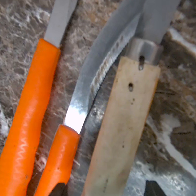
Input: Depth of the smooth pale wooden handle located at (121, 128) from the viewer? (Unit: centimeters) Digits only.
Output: 7.6
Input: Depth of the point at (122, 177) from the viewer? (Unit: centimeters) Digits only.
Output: 8.1
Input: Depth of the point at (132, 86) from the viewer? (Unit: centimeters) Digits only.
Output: 7.4
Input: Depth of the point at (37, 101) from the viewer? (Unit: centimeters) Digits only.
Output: 10.4
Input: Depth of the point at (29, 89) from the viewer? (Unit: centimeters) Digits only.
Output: 10.4
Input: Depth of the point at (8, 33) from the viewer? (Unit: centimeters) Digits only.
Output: 11.1
